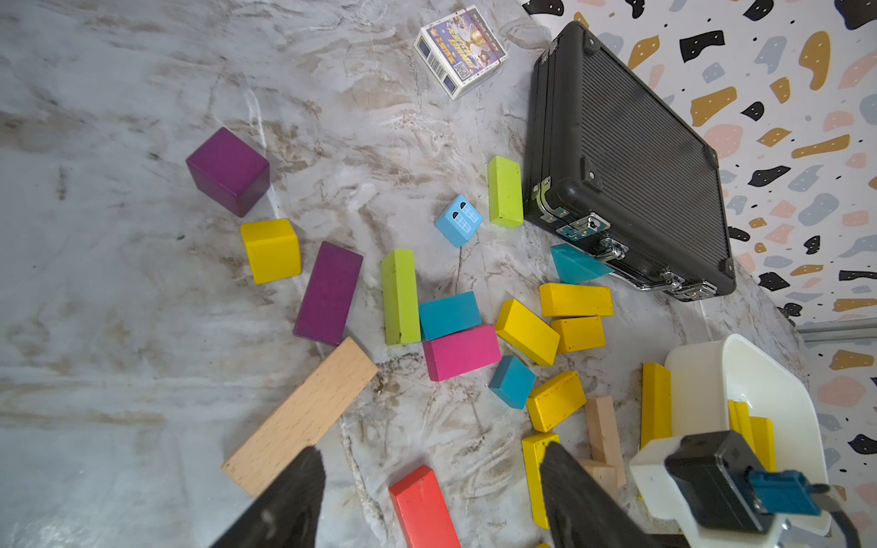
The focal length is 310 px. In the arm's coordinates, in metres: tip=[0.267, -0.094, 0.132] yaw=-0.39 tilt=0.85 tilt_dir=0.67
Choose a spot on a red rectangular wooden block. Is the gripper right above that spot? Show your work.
Red rectangular wooden block: at (422, 508)
Where the gripper would land: (341, 412)
Offset right in the picture ≈ 0.051 m
Offset up in the picture ≈ -0.055 m
Picture right, in the arm's axes = (cos(yaw), sin(yaw)) = (cos(-0.39), sin(-0.39)) = (0.925, -0.380)
Picture up, in the arm's axes = (-sin(yaw), cos(yaw)) = (0.380, 0.925)
Move = offset right * picture right + offset up * picture up = 0.051 * (0.925, -0.380) + (-0.055) * (0.380, 0.925) = (0.026, -0.070) m
Target = tip + move = (0.267, -0.094) + (0.026, -0.070) = (0.293, -0.164) m
Length of the move = sqrt(0.026^2 + (-0.070)^2) = 0.075 m
Lined up (within 0.02 m)? 0.075 >= 0.02, so no
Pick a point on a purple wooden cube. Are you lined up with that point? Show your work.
Purple wooden cube: at (228, 170)
Where the gripper would land: (341, 412)
Offset right in the picture ≈ -0.078 m
Offset up in the picture ≈ 0.126 m
Picture right, in the arm's axes = (cos(yaw), sin(yaw)) = (cos(-0.39), sin(-0.39)) = (0.925, -0.380)
Picture up, in the arm's axes = (-sin(yaw), cos(yaw)) = (0.380, 0.925)
Move = offset right * picture right + offset up * picture up = -0.078 * (0.925, -0.380) + 0.126 * (0.380, 0.925) = (-0.024, 0.146) m
Target = tip + move = (0.267, -0.094) + (-0.024, 0.146) = (0.243, 0.052) m
Length of the move = sqrt((-0.024)^2 + 0.146^2) = 0.148 m
Lined up (within 0.02 m)? 0.148 >= 0.02, so no
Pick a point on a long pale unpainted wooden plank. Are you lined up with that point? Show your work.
Long pale unpainted wooden plank: at (304, 418)
Where the gripper would land: (341, 412)
Offset right in the picture ≈ -0.025 m
Offset up in the picture ≈ 0.000 m
Picture right, in the arm's axes = (cos(yaw), sin(yaw)) = (cos(-0.39), sin(-0.39)) = (0.925, -0.380)
Picture up, in the arm's axes = (-sin(yaw), cos(yaw)) = (0.380, 0.925)
Move = offset right * picture right + offset up * picture up = -0.025 * (0.925, -0.380) + 0.000 * (0.380, 0.925) = (-0.023, 0.010) m
Target = tip + move = (0.267, -0.094) + (-0.023, 0.010) = (0.244, -0.084) m
Length of the move = sqrt((-0.023)^2 + 0.010^2) = 0.025 m
Lined up (within 0.02 m)? 0.025 >= 0.02, so no
